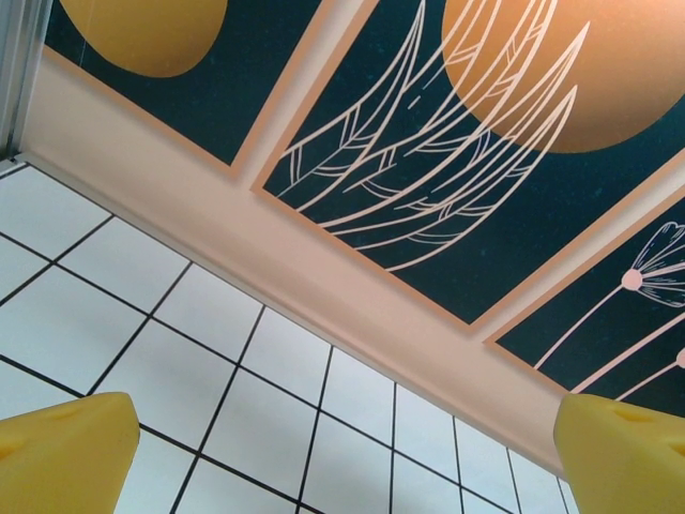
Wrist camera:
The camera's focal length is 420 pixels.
The camera sees the point at (658, 177) at a depth of 16 inches.
The straight-line distance between the point at (611, 161) and the painted back wall @ (450, 161) is 6 inches.
The estimated depth of the point at (153, 96) from the camera is 17 inches.
